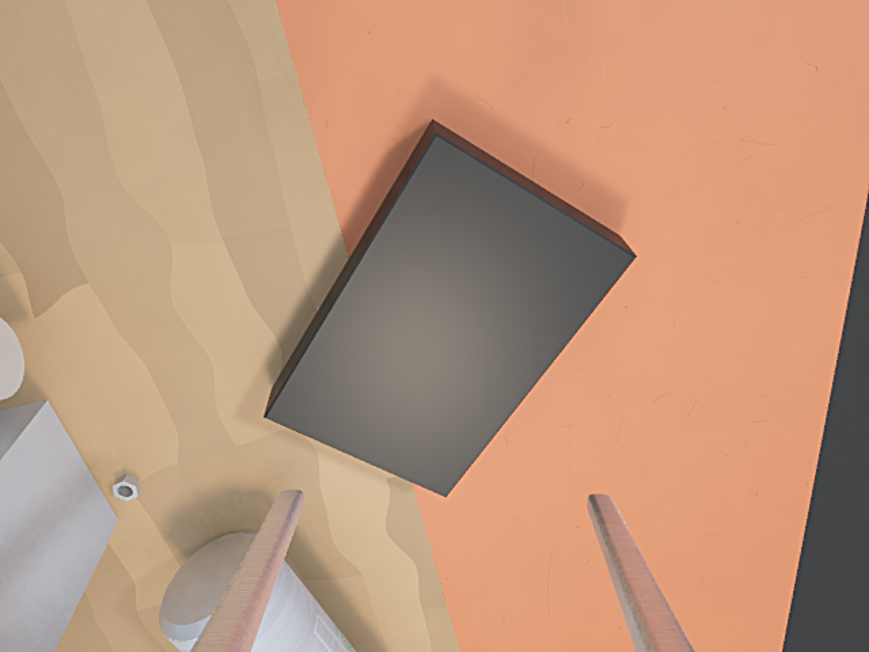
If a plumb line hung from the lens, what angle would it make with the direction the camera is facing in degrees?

28°.

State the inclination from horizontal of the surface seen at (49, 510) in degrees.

90°.

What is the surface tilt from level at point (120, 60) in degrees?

0°.

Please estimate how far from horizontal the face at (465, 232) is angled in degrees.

0°.

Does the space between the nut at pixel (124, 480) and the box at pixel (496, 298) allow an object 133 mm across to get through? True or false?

False.

